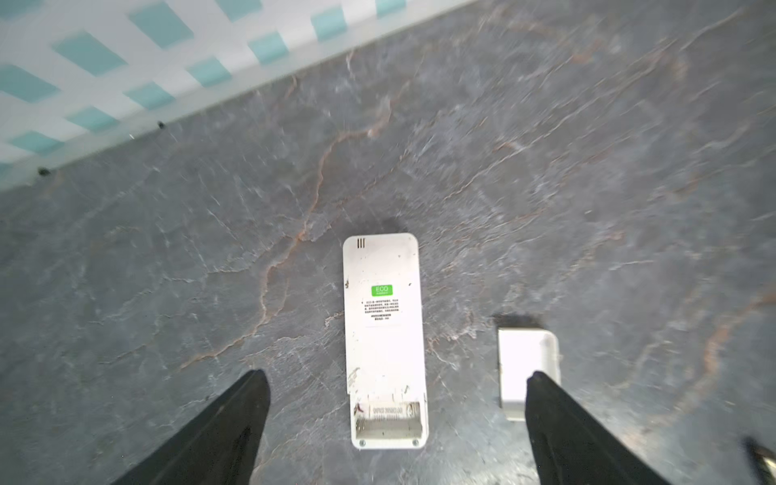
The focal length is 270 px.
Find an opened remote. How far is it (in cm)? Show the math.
Position in the image: (384, 336)
Opposite edges: (345, 344), (423, 340)
Span in pixels = sqrt((423 - 345)**2 + (344 - 340)**2) = 78 px
Actual span ~ 5.4 cm
Distance from the camera = focal length * actual span / span in pixels = 270 * 5.4 / 78 = 18.7 cm
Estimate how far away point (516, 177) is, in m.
0.211
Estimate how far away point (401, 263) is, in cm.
19.3
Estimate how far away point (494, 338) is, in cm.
19.9
